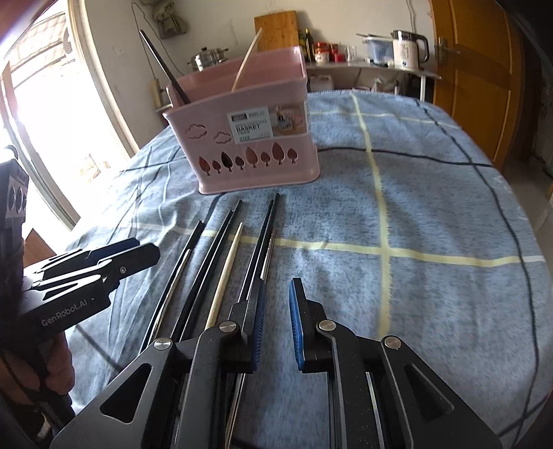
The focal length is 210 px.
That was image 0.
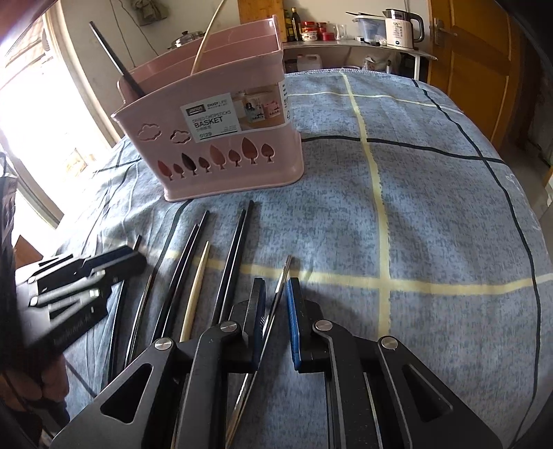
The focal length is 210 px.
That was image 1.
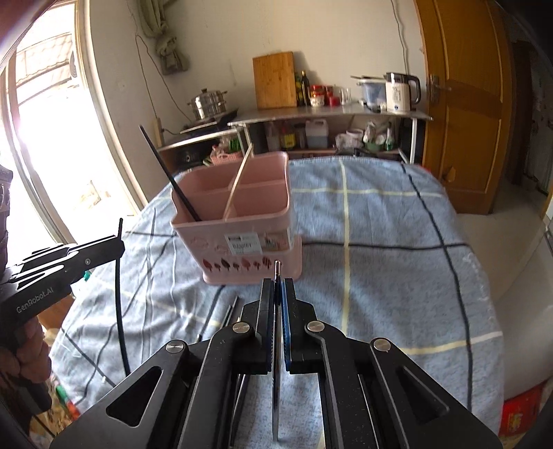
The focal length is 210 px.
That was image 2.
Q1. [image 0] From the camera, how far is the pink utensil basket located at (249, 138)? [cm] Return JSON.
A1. {"answer_cm": 19.2}

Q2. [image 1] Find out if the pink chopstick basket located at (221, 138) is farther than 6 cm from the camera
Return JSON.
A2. {"answer": true}

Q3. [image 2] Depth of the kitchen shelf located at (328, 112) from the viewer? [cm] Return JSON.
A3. {"answer_cm": 104.4}

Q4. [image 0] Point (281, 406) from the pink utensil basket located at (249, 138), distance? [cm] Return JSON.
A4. {"answer_cm": 21.9}

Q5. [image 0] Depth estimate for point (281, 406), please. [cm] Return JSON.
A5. {"answer_cm": 9.4}

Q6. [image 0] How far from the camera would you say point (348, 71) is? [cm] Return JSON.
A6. {"answer_cm": 110.9}

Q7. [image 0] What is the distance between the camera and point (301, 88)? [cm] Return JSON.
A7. {"answer_cm": 15.1}

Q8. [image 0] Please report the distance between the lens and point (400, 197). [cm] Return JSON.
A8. {"answer_cm": 17.7}

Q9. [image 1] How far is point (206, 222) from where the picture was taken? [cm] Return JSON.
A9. {"answer_cm": 17.0}

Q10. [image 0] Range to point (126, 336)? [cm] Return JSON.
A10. {"answer_cm": 13.9}

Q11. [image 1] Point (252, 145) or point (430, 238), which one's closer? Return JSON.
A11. {"answer": "point (430, 238)"}

